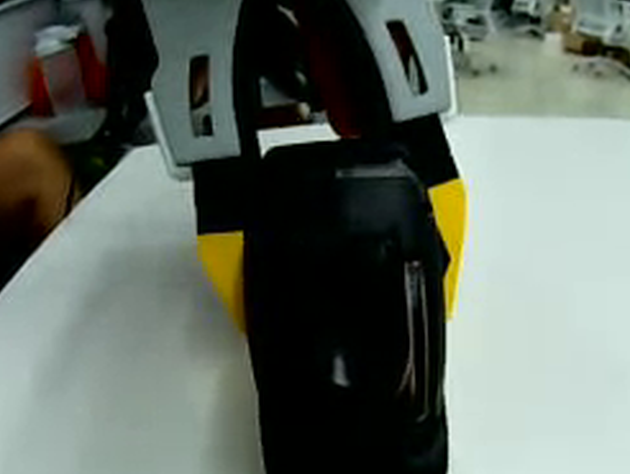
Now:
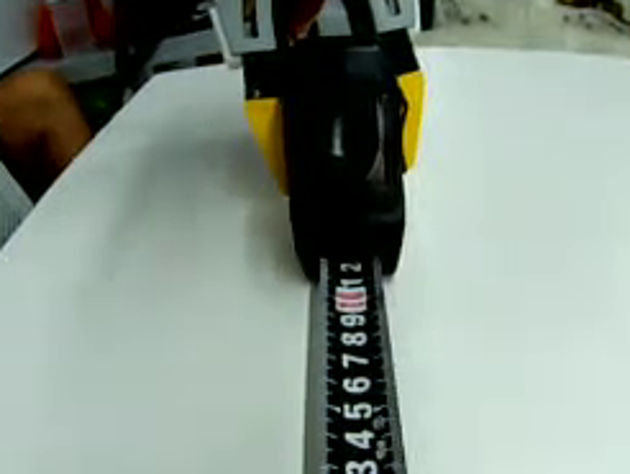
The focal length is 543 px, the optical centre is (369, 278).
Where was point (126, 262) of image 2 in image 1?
[54, 446]
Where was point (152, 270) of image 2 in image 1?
[84, 466]
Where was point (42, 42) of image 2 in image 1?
[33, 98]
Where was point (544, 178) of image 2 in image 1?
[609, 312]
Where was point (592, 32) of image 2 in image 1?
[602, 80]
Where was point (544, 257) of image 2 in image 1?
[623, 453]
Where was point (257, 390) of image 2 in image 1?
out of view
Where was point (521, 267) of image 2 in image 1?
out of view
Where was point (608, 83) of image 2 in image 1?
out of view
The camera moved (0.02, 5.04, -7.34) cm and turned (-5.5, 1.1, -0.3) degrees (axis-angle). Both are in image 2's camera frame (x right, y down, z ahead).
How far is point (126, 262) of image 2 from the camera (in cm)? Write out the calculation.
In image 1: (54, 446)
Lens distortion: too large to triangulate
Depth ≈ 23.8 cm
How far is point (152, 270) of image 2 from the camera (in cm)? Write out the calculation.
In image 1: (84, 466)
Lens distortion: too large to triangulate
Depth ≈ 23.2 cm
